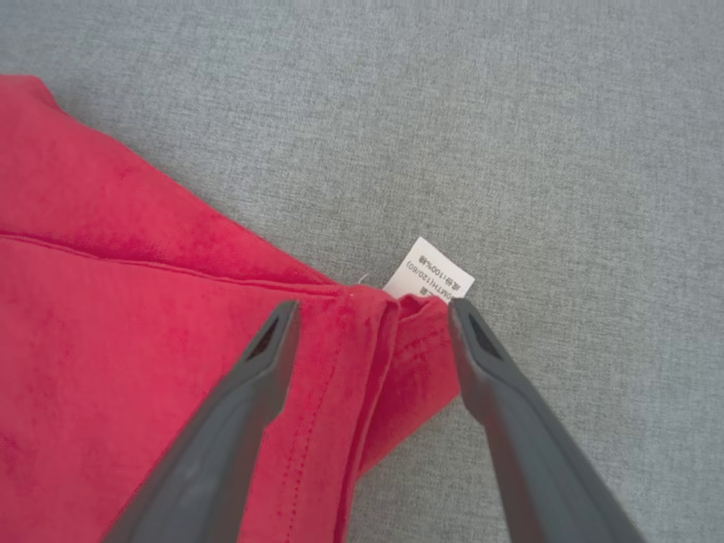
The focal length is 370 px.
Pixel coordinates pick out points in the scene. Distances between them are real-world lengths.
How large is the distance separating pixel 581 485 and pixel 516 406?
0.017m

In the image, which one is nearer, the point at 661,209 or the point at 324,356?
the point at 324,356

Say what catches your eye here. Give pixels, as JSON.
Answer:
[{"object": "hem", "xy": [357, 361]}]

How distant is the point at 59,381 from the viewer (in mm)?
122

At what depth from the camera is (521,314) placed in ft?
0.433

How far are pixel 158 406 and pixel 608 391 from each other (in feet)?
0.505

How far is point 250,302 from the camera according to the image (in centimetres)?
12.1

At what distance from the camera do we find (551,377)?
12.9 cm

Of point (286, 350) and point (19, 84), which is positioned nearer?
point (286, 350)

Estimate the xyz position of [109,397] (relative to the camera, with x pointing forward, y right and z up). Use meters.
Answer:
(0.121, -0.080, -0.040)

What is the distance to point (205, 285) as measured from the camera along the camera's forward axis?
0.121 metres

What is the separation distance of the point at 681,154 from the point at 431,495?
16.8 cm

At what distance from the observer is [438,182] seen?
0.461ft

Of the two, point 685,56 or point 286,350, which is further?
point 685,56

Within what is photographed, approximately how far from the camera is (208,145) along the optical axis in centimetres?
14.5

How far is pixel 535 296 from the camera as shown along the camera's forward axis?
0.133m

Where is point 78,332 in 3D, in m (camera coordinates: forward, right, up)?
(0.123, -0.091, -0.020)

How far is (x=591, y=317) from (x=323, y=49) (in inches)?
5.93
